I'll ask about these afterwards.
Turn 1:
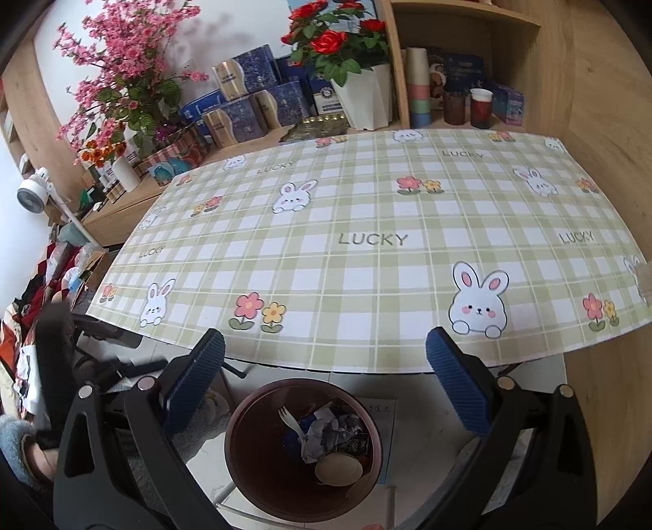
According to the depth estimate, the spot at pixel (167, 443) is 4.2 centimeters from the camera.
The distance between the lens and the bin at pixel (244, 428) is 36.4 centimeters.
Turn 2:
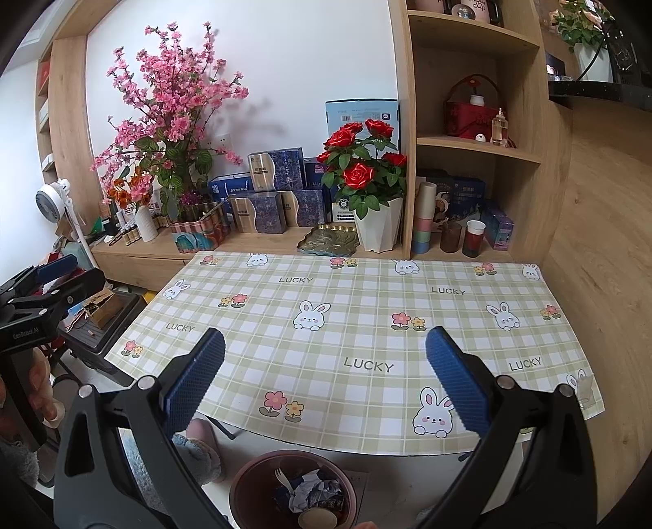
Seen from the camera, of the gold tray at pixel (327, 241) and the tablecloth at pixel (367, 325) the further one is the gold tray.
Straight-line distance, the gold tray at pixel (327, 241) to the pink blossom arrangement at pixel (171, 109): 83.1 centimeters.
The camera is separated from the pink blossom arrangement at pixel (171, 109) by 71.2 centimeters.
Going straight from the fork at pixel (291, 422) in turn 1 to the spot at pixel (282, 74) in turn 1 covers 102.3 centimeters.
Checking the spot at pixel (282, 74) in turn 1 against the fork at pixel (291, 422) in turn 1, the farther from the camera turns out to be the spot at pixel (282, 74) in turn 1.
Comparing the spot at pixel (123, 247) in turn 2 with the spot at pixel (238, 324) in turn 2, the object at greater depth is the spot at pixel (123, 247) in turn 2.
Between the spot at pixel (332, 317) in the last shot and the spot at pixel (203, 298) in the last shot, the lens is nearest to the spot at pixel (332, 317) in the last shot.
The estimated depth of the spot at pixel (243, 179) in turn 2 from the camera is 104.4 centimeters.
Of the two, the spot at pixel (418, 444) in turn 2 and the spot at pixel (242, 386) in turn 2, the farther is the spot at pixel (242, 386) in turn 2.
